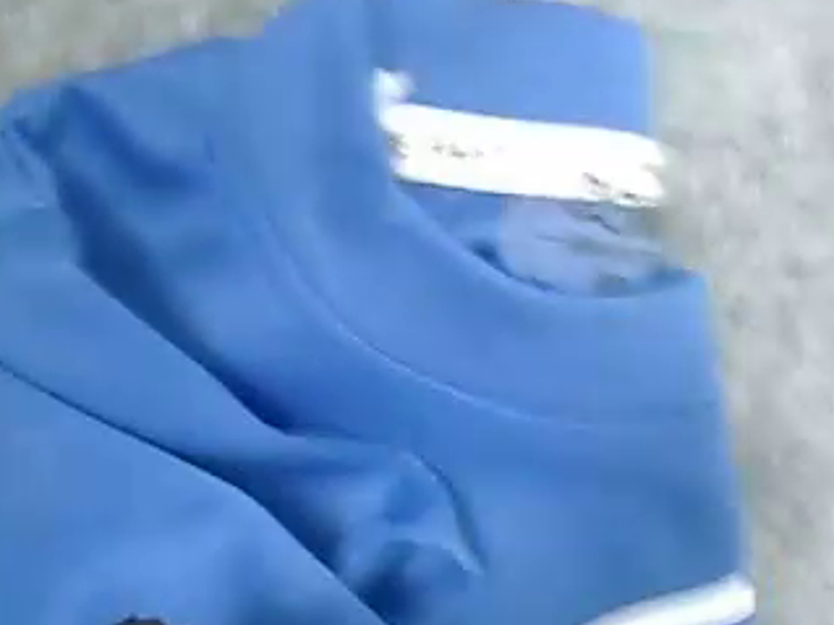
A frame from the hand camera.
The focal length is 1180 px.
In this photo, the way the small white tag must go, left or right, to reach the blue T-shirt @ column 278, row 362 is left.
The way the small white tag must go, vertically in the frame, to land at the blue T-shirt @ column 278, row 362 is down.
